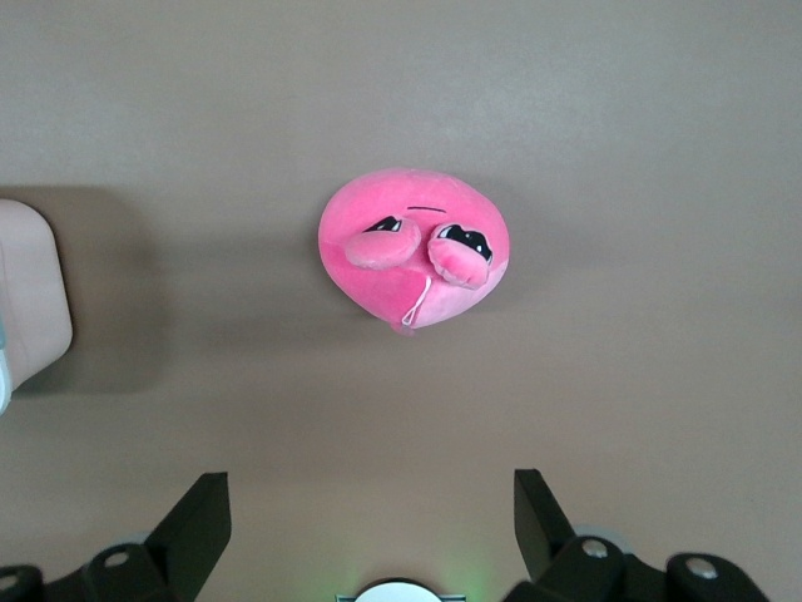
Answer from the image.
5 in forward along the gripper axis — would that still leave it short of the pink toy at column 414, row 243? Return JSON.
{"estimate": true}
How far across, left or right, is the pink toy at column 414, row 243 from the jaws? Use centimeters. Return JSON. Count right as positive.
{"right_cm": 2.1}
